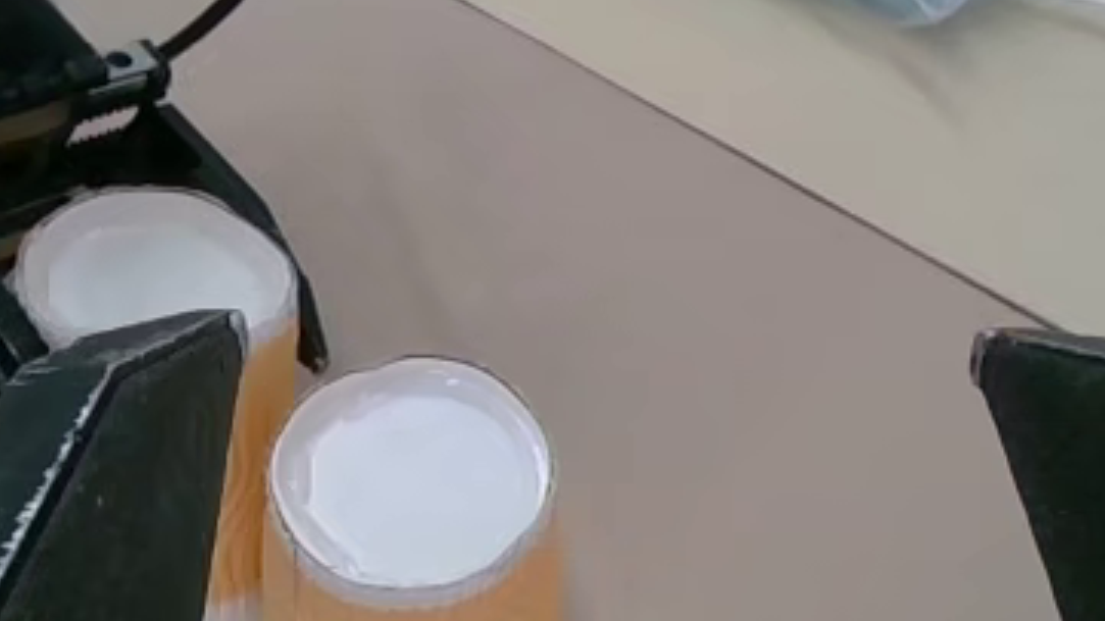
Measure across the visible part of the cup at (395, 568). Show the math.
Physical span ~ 5.6 cm
Edges: (266, 560), (562, 579)
Span in the image = sqrt((562 - 266)**2 + (579 - 560)**2) = 297 px
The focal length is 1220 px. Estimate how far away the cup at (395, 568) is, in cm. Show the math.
Distance = focal length * physical span / span in the image = 1220 * 5.6 / 297 = 23.0 cm
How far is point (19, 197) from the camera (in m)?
0.27
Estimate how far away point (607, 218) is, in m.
0.39
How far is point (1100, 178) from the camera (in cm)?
42.9
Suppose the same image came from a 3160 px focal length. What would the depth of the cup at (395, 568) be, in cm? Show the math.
Distance = focal length * physical span / span in the image = 3160 * 5.6 / 297 = 59.6 cm
